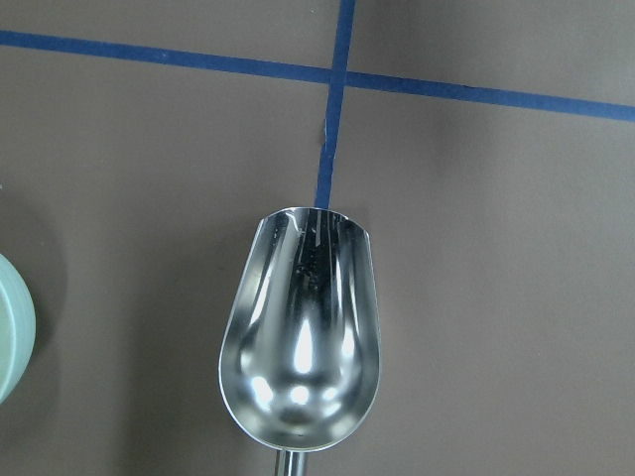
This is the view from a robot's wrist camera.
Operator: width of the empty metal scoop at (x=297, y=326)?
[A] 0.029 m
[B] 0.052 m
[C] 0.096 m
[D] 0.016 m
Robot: C
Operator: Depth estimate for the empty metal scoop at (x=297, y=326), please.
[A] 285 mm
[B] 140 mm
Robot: A
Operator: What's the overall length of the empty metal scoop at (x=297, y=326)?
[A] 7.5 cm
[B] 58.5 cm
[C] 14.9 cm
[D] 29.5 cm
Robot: C
